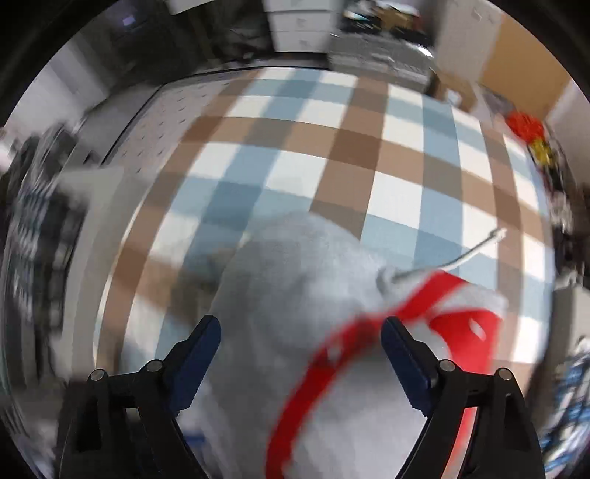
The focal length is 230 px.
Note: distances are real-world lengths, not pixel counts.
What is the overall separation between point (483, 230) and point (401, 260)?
14.2cm

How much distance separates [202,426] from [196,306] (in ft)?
0.461

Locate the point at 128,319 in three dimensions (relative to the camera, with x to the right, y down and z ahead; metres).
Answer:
(-0.245, 0.092, 0.248)

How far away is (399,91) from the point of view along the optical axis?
30.8 centimetres

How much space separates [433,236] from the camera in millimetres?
239

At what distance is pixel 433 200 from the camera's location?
25.0cm

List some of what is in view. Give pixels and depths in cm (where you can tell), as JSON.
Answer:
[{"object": "pale drawstring", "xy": [453, 263], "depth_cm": 22.9}, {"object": "table", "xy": [398, 191], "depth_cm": 25.7}, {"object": "grey hoodie", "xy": [295, 280]}, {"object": "red band", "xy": [313, 372]}]

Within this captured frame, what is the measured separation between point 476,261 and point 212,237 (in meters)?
0.331

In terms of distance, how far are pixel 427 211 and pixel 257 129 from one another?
0.263 m

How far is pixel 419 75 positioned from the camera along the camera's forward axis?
2.188 feet

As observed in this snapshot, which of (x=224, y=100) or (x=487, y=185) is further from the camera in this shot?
(x=224, y=100)

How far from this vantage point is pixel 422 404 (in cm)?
6.4

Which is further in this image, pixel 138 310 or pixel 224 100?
pixel 224 100

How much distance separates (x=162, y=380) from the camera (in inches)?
2.46

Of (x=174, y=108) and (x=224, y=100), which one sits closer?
(x=224, y=100)

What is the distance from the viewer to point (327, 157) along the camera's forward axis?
0.278 m

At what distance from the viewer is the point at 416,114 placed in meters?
0.291

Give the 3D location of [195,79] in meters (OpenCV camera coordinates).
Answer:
(-0.711, -1.187, 1.073)
